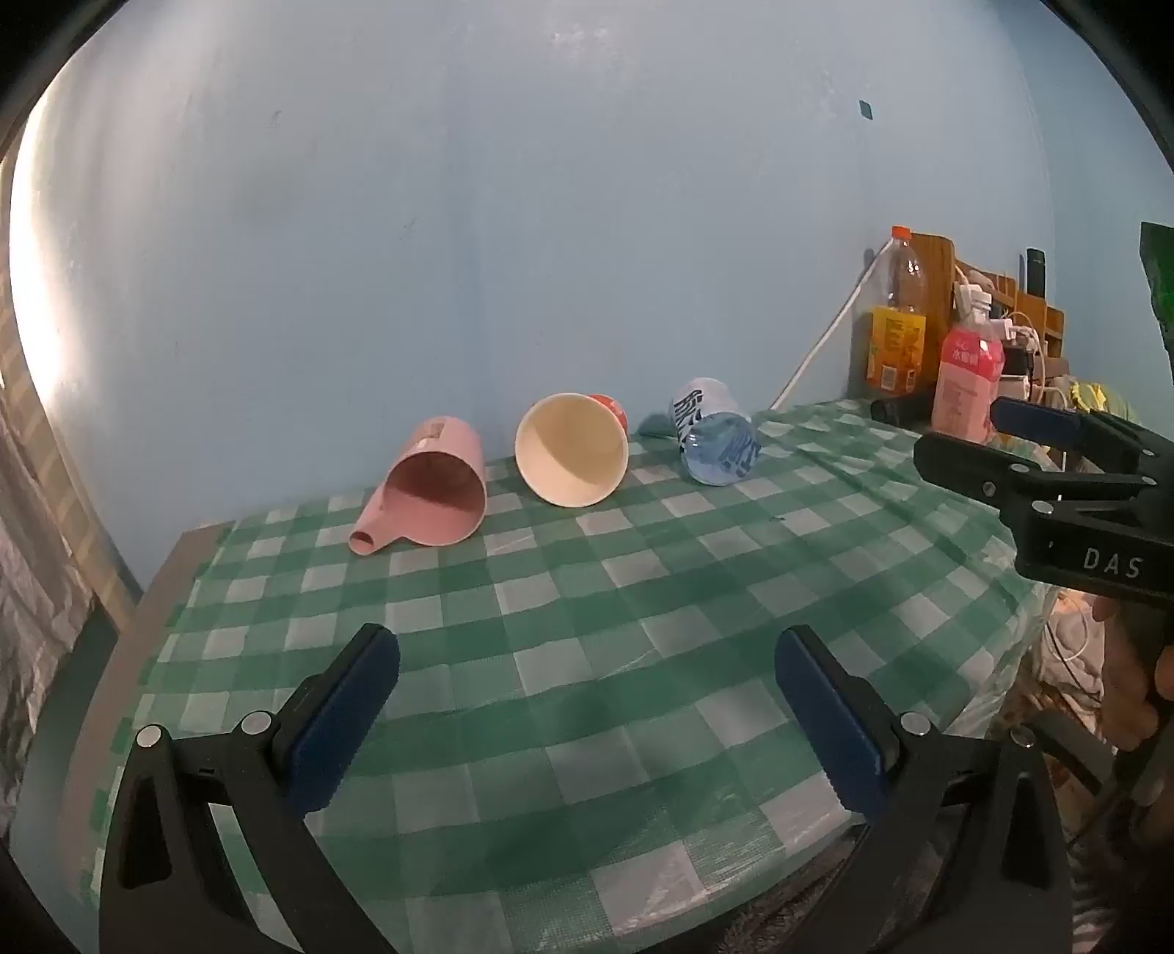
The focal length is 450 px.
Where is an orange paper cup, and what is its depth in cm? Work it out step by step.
Location: (573, 459)
Edge pixels: (571, 392), (571, 508)
Size in pixels = 508 - 392 = 116 px
Physical size ≈ 9.2 cm
Depth = focal length * physical size / size in pixels = 450 * 9.2 / 116 = 35.7 cm
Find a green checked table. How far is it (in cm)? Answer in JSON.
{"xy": [588, 624], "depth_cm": 24.6}
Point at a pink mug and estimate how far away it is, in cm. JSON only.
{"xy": [434, 496], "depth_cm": 36.1}
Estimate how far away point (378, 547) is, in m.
0.315
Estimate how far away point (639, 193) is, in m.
0.383
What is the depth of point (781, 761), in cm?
15.6
